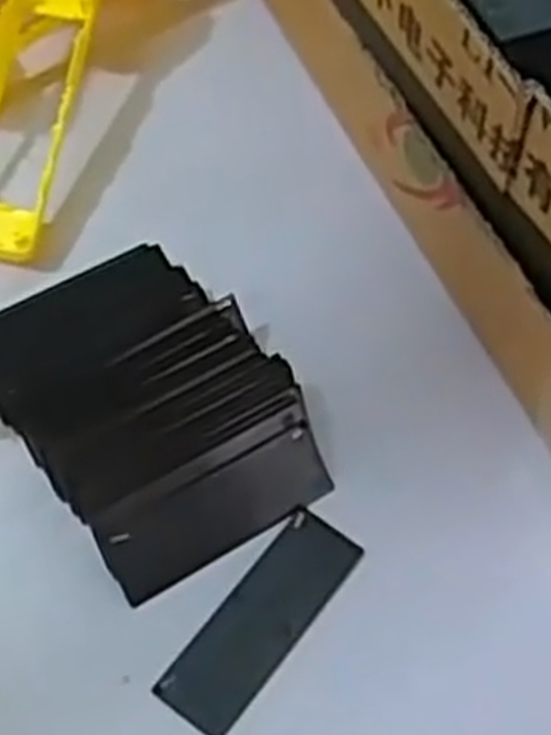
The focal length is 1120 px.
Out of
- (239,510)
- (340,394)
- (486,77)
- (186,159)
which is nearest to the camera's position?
(486,77)

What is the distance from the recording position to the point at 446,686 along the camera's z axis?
1.332 feet

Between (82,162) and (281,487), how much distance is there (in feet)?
0.61

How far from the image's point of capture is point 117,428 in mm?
426

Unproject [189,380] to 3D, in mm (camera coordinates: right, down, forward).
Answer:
(-33, 5, 439)

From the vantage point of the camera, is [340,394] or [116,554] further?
[340,394]

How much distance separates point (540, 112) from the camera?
36.5cm

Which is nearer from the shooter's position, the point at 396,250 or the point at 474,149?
the point at 474,149

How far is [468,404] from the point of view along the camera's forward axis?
472mm

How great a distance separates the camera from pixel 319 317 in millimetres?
485

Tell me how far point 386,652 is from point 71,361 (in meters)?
0.17

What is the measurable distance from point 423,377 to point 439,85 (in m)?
0.12

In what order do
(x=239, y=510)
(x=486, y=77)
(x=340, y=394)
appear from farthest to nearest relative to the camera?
(x=340, y=394) > (x=239, y=510) > (x=486, y=77)

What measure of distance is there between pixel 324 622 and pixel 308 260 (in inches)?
6.59

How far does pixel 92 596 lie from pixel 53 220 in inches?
6.89

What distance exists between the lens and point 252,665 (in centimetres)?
39.8

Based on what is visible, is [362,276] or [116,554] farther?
[362,276]

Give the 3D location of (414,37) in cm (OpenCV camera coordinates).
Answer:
(5.0, -11.9, 41.9)

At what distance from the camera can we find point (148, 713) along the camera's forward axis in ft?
1.27

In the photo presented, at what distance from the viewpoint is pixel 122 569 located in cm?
40.8

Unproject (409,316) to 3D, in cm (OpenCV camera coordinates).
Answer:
(5.8, -2.2, 49.1)

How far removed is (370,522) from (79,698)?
130 mm

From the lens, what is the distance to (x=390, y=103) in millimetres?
465
